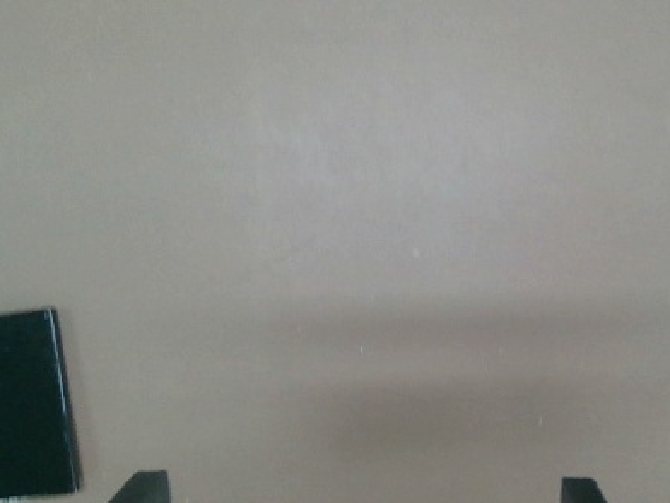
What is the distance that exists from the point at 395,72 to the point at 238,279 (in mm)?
216

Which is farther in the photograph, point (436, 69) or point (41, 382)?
point (41, 382)

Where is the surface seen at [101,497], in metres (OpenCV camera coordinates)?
(-0.196, 0.209, 0.588)

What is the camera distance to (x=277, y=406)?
1.861ft

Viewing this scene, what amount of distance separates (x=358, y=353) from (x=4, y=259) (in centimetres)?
30.7

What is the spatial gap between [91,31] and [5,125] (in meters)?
0.106

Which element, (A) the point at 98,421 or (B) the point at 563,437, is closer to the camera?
(B) the point at 563,437

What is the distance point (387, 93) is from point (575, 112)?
157mm

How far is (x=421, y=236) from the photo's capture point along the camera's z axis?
54.9 centimetres

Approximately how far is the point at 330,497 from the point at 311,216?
0.781ft

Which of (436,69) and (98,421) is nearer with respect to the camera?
(436,69)

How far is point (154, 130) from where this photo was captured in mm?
570

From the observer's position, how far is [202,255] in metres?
0.570

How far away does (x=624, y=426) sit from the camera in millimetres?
535

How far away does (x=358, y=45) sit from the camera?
548 millimetres

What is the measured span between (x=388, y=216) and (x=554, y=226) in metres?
0.139

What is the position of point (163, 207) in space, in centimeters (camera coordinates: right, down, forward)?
(-14.1, -3.6, 57.2)

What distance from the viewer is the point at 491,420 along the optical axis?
54.7 centimetres

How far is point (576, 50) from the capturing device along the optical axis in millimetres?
528

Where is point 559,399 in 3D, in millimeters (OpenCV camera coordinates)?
(190, 125, 541)

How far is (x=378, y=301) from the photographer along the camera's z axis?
555mm
